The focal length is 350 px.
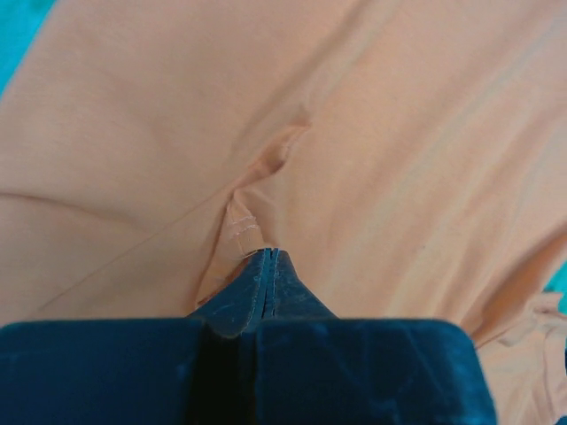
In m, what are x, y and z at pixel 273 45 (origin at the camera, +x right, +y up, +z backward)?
(-0.006, 0.075, -0.151)

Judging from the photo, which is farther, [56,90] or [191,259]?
[191,259]

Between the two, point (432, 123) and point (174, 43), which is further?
point (432, 123)

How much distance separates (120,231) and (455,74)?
184 millimetres

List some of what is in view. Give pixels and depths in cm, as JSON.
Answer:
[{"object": "orange cloth", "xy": [244, 227], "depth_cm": 16.3}]

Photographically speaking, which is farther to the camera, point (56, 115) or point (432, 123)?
point (432, 123)

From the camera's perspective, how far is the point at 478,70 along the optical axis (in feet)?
0.607

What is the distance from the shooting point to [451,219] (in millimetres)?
204

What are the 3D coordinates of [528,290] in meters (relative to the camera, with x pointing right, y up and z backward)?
(0.162, -0.049, -0.229)

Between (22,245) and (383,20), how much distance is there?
0.187m

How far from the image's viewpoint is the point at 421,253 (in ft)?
0.666

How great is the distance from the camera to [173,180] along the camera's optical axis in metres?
0.152

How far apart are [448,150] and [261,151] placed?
0.107 m

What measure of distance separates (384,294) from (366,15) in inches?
5.77

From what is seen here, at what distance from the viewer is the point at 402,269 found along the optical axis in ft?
0.662

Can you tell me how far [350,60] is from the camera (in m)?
0.162

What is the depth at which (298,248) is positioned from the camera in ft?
0.583

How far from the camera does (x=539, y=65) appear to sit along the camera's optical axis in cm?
19.6
